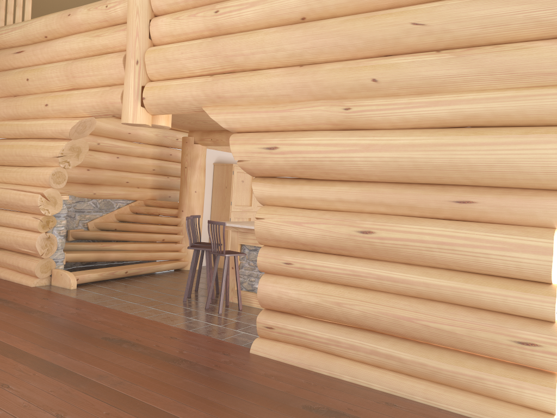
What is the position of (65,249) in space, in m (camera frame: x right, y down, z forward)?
(-4.02, 0.75, 9.09)

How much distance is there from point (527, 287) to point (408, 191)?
51.1 inches

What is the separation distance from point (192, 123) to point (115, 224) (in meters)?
2.85

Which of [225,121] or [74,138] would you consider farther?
[74,138]

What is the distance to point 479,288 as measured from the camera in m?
4.12

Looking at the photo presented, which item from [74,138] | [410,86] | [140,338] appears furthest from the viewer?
[74,138]

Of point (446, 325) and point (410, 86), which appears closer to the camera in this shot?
point (446, 325)

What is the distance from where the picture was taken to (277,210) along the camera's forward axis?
17.4 ft

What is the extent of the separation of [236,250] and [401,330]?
3719mm

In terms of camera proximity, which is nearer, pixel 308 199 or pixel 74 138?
pixel 308 199

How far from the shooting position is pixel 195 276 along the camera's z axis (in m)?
9.78

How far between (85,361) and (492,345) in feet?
12.3

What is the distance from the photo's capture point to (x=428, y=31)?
14.5 feet

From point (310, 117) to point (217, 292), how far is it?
4.24 meters

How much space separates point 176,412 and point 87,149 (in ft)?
18.1

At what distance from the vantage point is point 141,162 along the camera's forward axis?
1101 centimetres

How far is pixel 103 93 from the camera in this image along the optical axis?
22.9ft

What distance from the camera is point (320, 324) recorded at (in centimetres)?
501

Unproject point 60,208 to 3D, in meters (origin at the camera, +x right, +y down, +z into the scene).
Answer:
(-3.66, 0.00, 8.09)

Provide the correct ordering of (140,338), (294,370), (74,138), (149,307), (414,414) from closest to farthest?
(414,414), (294,370), (140,338), (149,307), (74,138)

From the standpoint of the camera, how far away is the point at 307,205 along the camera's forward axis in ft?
17.1

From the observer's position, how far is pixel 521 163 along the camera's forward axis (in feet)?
12.8

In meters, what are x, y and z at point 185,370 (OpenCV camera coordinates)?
(-0.90, 1.56, 4.66)
